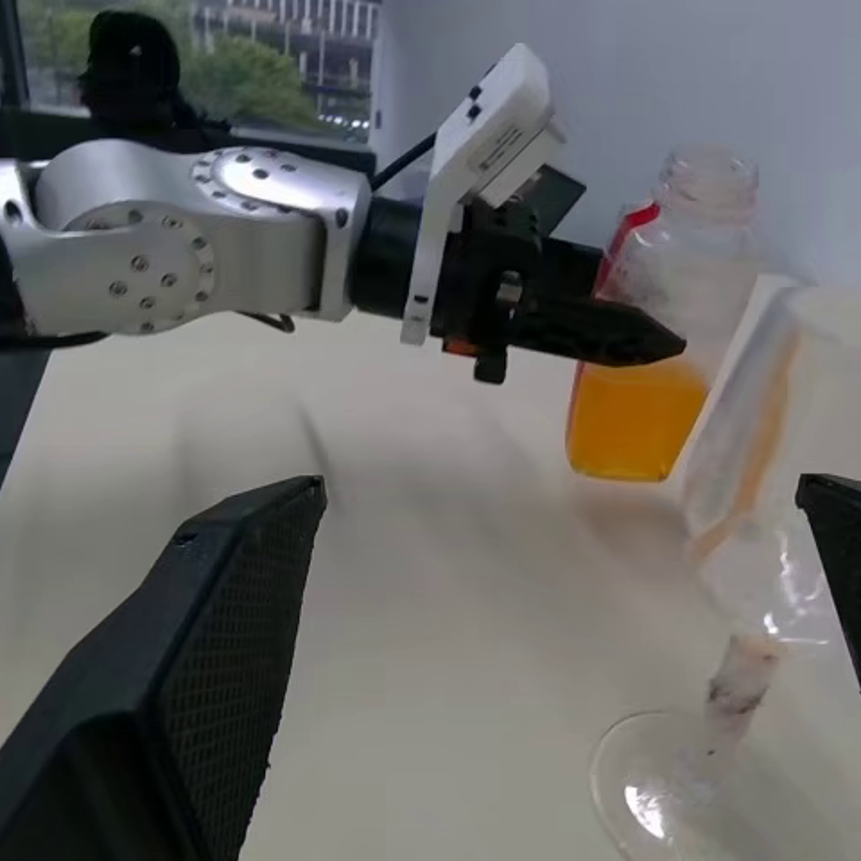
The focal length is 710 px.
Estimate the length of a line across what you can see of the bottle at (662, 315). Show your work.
True span: about 16.4 cm
Opposite edges: (598, 476), (728, 151)
Span in the image = sqrt((728 - 598)^2 + (476 - 151)^2) = 350 px
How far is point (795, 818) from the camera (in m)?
0.23
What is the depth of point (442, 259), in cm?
27.8
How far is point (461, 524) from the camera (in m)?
0.34
